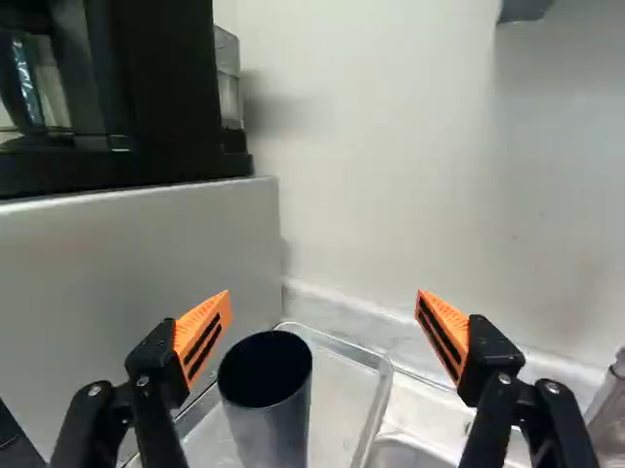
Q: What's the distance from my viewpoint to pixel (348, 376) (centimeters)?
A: 39.8
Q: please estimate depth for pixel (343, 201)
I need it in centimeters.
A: 42.7
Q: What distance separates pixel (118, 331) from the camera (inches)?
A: 8.7
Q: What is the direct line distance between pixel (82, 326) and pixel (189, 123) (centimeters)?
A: 23.4
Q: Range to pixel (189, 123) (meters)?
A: 0.276
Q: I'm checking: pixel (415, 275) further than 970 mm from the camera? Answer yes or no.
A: no
